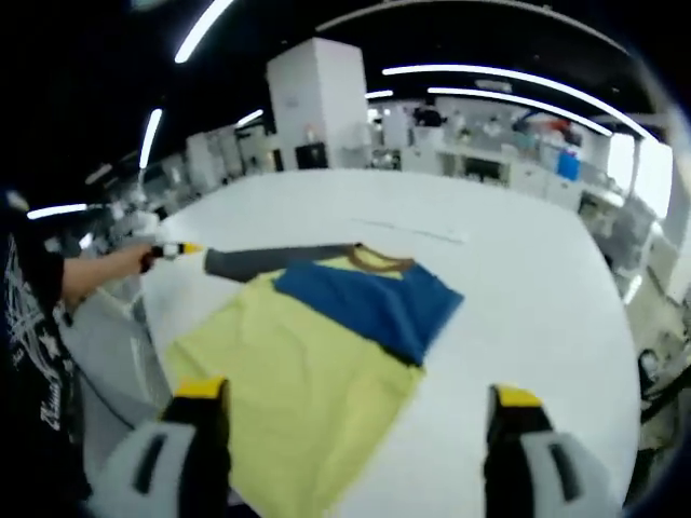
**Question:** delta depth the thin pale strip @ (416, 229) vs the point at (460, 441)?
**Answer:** 361 mm

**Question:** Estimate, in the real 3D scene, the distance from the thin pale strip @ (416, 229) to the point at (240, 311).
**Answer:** 427 mm

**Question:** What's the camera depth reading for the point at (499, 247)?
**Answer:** 433 mm

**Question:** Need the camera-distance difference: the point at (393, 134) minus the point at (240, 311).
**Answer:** 1773 mm

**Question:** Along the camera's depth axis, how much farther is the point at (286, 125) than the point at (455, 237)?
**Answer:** 2051 mm

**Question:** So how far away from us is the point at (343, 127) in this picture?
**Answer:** 2540 mm

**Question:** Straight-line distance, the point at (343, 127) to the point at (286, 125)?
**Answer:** 808 mm

